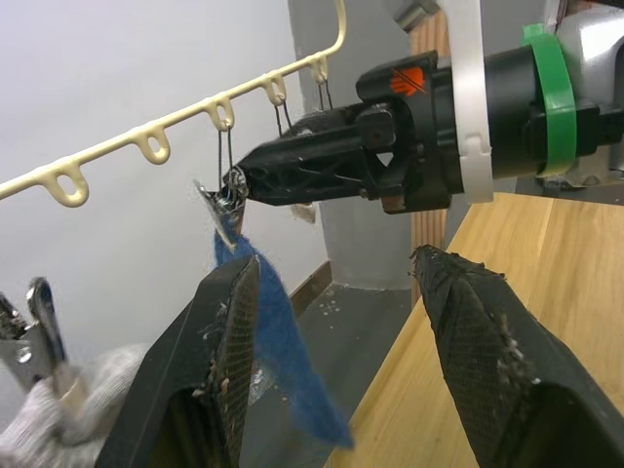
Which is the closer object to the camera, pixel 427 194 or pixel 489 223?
pixel 427 194

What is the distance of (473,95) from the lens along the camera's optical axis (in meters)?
0.12

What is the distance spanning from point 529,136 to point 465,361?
0.09m

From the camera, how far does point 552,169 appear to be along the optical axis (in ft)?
0.43

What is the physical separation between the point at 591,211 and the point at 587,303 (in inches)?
6.42

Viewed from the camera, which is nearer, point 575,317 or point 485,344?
point 485,344

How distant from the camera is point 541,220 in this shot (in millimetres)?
467

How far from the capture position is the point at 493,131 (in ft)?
0.42

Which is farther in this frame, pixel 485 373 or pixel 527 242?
pixel 527 242

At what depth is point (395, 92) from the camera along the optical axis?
13.4 centimetres

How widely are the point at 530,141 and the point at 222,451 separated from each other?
127 mm

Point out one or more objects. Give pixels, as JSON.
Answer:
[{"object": "clip", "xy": [221, 208]}]

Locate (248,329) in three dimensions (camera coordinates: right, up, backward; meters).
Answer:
(-0.013, -0.021, -0.083)

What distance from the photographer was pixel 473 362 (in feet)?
0.23

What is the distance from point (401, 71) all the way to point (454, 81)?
19 mm

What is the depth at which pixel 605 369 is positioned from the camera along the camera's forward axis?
0.988ft

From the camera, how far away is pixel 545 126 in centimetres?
12.1

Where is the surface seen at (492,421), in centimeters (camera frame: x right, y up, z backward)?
(3.2, -3.3, -6.6)
